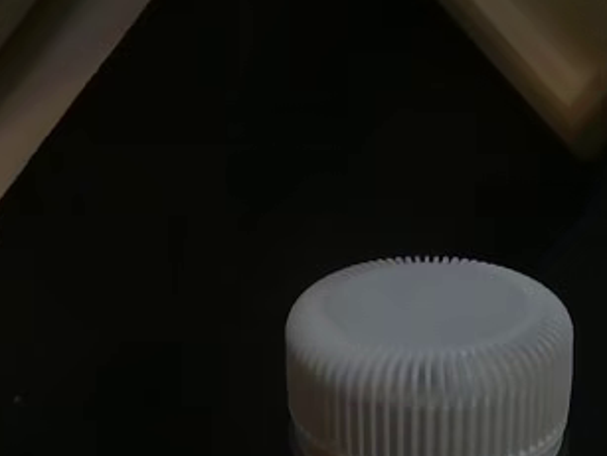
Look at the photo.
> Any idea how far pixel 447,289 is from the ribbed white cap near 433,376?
1.4 centimetres
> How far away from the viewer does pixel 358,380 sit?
6.8 centimetres
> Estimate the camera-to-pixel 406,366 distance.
6.7 centimetres
